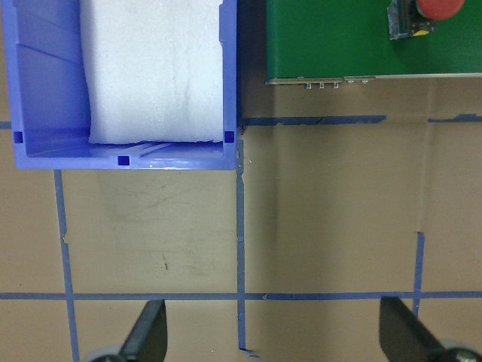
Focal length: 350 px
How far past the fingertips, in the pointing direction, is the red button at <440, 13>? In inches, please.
Approx. 6.9 in.
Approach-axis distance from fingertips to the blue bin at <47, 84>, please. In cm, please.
20.0 cm along the approach axis.
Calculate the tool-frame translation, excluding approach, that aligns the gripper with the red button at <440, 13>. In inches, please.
Shift 6.5 in to the right and 7.5 in up.
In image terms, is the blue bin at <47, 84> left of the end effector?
Yep
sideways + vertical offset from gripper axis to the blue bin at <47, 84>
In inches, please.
To center the blue bin at <47, 84> on the tool axis, the gripper moves 8.2 in to the left and 5.2 in up.
